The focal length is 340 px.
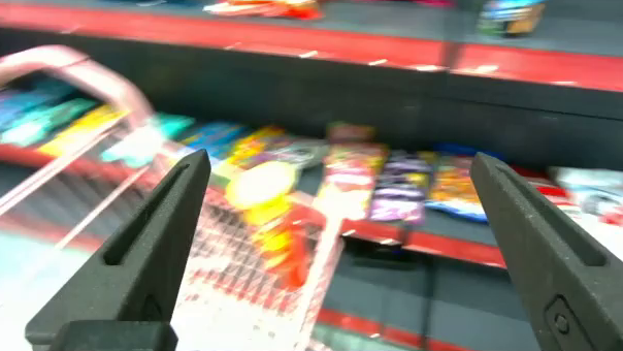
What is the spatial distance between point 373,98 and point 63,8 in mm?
708

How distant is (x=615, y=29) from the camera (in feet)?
1.62

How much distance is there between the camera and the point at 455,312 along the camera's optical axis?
3.308 feet

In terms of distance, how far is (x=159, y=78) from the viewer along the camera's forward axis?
1.06 metres

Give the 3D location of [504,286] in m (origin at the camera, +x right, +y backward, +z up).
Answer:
(0.620, -1.051, -0.354)

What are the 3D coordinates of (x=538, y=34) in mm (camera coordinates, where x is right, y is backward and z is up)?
(328, -474, 202)

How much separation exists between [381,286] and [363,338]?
0.17m

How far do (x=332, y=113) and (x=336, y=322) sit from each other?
0.62 m

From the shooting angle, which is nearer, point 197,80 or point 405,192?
point 405,192

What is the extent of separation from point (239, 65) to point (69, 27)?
0.39 metres

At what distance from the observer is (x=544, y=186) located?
0.76 metres

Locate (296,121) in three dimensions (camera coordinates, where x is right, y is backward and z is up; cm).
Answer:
(-4.1, -100.7, 16.2)

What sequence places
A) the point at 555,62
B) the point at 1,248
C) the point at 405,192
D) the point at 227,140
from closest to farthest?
the point at 555,62 < the point at 405,192 < the point at 227,140 < the point at 1,248

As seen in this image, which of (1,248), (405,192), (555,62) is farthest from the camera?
(1,248)

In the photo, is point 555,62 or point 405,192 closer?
point 555,62

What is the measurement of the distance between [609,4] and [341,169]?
592 millimetres

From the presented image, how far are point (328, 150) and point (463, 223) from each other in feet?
1.29

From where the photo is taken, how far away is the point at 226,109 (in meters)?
1.06

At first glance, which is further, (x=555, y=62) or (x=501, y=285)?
(x=501, y=285)

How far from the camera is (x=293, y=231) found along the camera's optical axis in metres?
0.47

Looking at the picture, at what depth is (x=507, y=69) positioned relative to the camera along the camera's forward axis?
45.4 cm

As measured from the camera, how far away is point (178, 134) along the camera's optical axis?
1029mm

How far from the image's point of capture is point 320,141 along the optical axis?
98.0 cm
